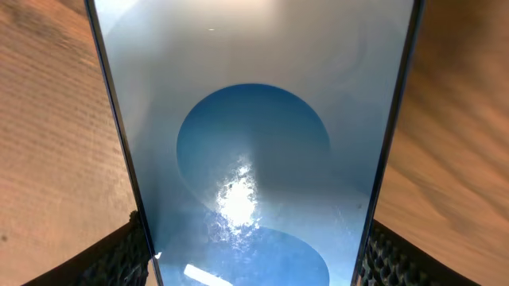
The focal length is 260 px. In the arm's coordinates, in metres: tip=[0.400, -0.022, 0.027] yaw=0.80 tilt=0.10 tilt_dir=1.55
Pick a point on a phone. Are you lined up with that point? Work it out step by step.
Phone: at (255, 83)
Going straight down, the gripper lands at: (254, 234)
Error right in the picture ≈ 0.000 m
Error up in the picture ≈ 0.057 m
Picture right, in the arm's axes = (cos(yaw), sin(yaw)) = (cos(0.80), sin(0.80)) = (0.697, 0.717)
Picture up, in the arm's axes = (-sin(yaw), cos(yaw)) = (-0.717, 0.697)
Move = error right × picture right + error up × picture up = 0.000 × (0.697, 0.717) + 0.057 × (-0.717, 0.697) = (-0.041, 0.040) m
Goal = tip + move = (0.400, -0.022) + (-0.041, 0.040) = (0.359, 0.018) m
Distance to move = √((-0.041)² + 0.040²) = 0.057 m
Lined up (within 0.02 m)? 0.057 ≥ 0.02, so no
